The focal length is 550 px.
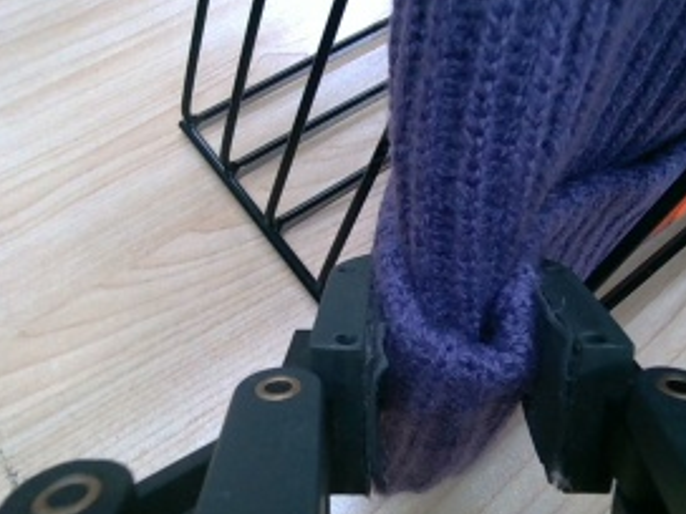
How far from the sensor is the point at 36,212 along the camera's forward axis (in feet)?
0.694

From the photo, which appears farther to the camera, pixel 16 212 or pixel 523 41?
pixel 16 212

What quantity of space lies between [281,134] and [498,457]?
0.145m

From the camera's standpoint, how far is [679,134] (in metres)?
0.098

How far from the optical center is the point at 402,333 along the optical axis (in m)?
0.086

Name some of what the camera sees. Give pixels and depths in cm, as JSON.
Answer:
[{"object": "hat", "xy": [561, 119], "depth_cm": 7.3}]

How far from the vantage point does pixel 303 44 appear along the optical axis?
0.250 metres

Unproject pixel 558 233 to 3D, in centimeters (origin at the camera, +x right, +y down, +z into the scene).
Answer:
(3.9, -0.4, 9.6)

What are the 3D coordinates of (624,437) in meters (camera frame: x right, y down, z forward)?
(0.037, 0.024, 0.069)

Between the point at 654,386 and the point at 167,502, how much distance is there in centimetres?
6.1

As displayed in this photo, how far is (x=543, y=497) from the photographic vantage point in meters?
0.152

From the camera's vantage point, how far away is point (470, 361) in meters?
0.083

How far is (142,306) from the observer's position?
0.190 meters

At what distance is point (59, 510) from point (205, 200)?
16.3 cm

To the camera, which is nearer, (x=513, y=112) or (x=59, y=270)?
(x=513, y=112)

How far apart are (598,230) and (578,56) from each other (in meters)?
0.050

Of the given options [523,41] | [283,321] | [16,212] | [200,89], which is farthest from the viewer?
[200,89]

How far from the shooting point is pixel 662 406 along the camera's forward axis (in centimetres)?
6.1
